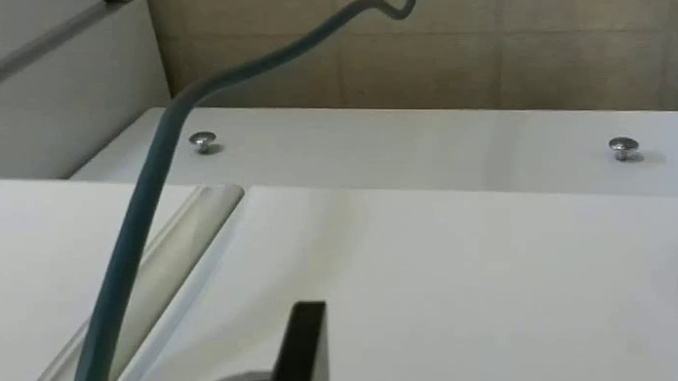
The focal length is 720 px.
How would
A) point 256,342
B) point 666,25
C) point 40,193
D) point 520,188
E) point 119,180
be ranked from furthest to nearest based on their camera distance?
point 666,25
point 119,180
point 520,188
point 40,193
point 256,342

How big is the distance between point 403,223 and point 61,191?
15.2cm

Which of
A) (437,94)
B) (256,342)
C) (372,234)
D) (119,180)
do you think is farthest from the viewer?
(437,94)

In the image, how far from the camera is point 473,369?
0.201 metres

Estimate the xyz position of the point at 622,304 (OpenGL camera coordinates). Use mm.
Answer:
(90, -36, -220)

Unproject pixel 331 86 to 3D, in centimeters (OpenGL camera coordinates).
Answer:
(-1.0, 15.2, -106.6)

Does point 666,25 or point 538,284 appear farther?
point 666,25

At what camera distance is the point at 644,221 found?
0.846ft

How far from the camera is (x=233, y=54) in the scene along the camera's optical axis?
42.48 inches

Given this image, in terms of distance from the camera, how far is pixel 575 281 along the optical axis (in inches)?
9.16

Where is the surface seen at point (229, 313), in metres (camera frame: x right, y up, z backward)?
(-0.036, -0.041, -0.236)

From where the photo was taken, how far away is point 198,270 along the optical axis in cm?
26.1

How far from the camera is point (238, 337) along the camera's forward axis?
22.4 centimetres

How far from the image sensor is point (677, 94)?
0.962m

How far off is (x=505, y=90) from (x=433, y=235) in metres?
0.790

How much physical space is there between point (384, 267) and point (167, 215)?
94 millimetres

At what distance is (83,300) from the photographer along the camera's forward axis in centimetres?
24.4

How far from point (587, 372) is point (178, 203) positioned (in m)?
0.177

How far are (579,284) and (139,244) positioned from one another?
142 millimetres

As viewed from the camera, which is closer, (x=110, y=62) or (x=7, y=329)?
(x=7, y=329)

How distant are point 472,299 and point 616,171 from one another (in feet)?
1.888

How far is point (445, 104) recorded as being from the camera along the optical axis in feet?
3.415

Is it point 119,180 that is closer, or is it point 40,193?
point 40,193
